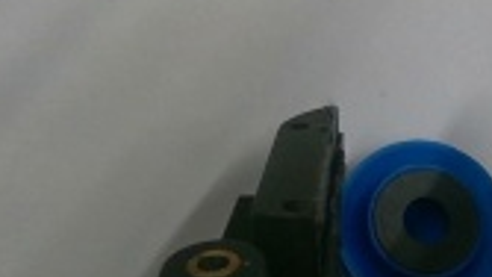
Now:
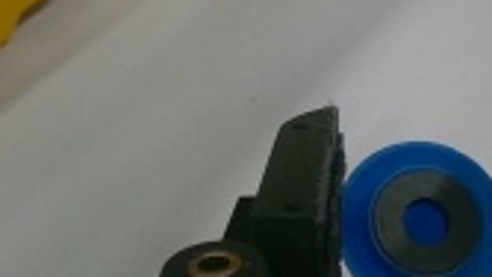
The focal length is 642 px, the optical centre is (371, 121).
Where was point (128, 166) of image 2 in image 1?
out of view
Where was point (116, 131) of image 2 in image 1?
out of view
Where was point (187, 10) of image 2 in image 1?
out of view
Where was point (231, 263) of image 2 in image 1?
on the gripper
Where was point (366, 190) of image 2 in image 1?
on the gripper
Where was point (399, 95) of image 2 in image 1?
out of view
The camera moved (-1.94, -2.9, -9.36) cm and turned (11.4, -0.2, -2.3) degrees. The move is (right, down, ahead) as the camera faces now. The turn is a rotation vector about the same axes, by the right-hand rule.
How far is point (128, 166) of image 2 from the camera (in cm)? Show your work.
In image 1: out of view, so can't triangulate
Depth by eye ≈ 22.4 cm
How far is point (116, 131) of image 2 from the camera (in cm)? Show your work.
In image 1: out of view, so can't triangulate
Depth by eye ≈ 23.2 cm
